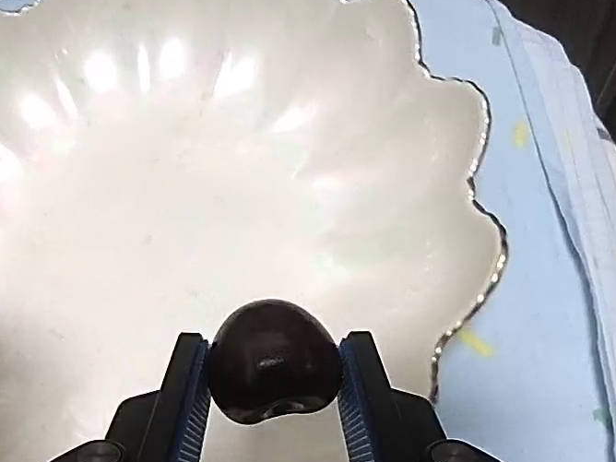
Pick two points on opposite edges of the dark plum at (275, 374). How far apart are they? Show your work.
True size ≈ 2.5 cm
Opposite edges: (261, 301), (283, 415)
Apparent size = sqrt((283 - 261)^2 + (415 - 301)^2) = 116 px
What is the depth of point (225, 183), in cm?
26.5
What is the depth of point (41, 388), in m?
0.214
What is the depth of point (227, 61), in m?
0.287
